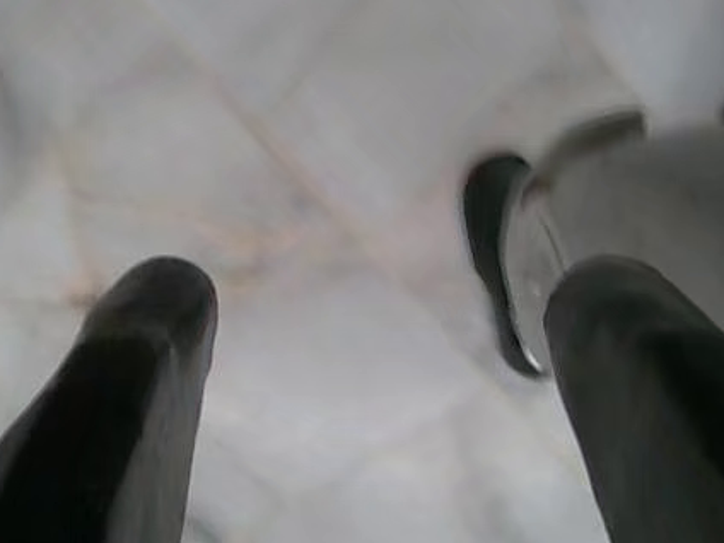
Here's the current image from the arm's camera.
Q1. I need to know which of the pale marble floor @ <299, 113> and the spot at pixel <212, 320> is farther from the camera.
A1. The pale marble floor @ <299, 113> is the more distant one.

Q2. I need to know which of the spot at pixel <21, 0> and the spot at pixel <694, 395> is farther from the camera.
A2. The spot at pixel <21, 0> is the more distant one.

Q3. I need to know which of the spot at pixel <205, 344> and the spot at pixel <566, 106> is farther from the camera.
A3. The spot at pixel <566, 106> is the more distant one.

Q4. I need to know which of the spot at pixel <432, 280> and the spot at pixel <135, 436> is farther from the camera.
A4. The spot at pixel <432, 280> is the more distant one.

Q5. Could you tell me how far apart the pale marble floor @ <299, 113> and the spot at pixel <694, 395> really are?
A5. approx 0.504 metres

Q6. Estimate the real-world distance between the spot at pixel <205, 344> and the spot at pixel <432, 280>.
A6. Straight line: 0.487 metres.

